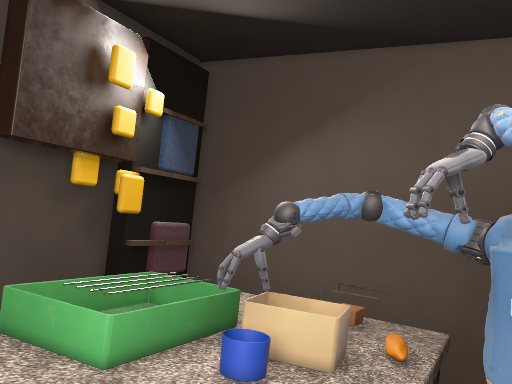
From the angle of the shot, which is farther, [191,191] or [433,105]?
[191,191]

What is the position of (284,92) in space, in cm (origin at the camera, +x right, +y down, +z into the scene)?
(19.8, -69.0, 314.4)

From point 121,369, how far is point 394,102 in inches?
89.70

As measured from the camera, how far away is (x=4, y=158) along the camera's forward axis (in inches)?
85.19

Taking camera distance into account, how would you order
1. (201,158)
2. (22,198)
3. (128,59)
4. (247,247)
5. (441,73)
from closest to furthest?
(247,247)
(22,198)
(128,59)
(441,73)
(201,158)

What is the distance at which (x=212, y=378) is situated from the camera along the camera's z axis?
108.8 centimetres

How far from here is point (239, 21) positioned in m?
2.680

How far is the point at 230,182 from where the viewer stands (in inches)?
129.35

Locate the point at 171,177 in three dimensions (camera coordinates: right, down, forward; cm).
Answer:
(-56.0, -9.6, 300.2)

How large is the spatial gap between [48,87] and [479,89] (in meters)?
2.292

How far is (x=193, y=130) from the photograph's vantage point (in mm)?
3199

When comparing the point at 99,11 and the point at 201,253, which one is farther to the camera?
the point at 201,253

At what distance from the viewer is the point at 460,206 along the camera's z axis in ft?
2.894

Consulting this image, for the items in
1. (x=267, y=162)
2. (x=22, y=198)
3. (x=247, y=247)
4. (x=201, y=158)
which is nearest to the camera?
(x=247, y=247)

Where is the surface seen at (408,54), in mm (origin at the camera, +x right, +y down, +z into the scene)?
(930, -839, 2766)

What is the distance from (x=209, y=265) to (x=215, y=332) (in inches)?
72.69

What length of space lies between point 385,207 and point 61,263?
74.35 inches

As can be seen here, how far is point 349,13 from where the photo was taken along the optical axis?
7.965ft

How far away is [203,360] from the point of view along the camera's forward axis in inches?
47.62

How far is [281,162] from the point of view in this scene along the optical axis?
3106mm

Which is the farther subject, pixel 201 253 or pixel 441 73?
pixel 201 253

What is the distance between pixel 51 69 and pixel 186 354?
5.272 feet

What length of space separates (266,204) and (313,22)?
47.76 inches
